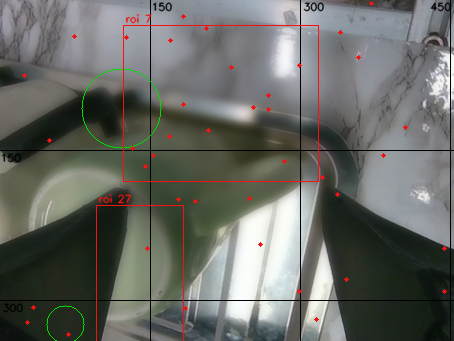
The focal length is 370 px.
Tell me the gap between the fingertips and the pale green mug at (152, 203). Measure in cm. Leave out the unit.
2.9

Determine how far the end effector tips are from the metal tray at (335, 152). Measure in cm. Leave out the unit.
8.0

